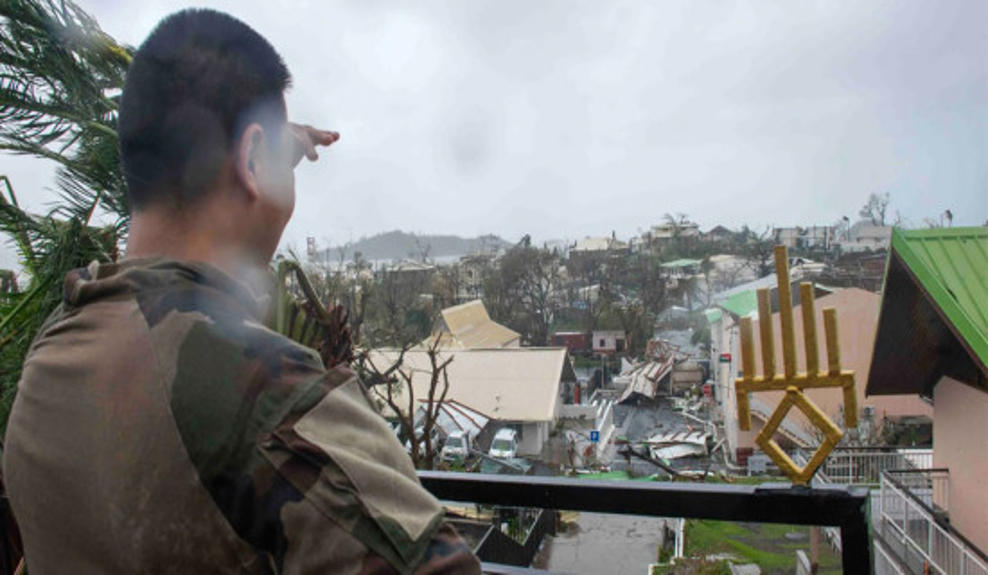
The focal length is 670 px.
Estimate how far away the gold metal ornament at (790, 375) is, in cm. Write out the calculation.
Opposite edges: (778, 244), (805, 486)
Real span ≈ 27.4 cm
Apparent span = √((805 − 778)² + (486 − 244)²) = 244 px
Depth = focal length × real span / apparent span = 670 × 27.4 / 244 = 75.2 cm
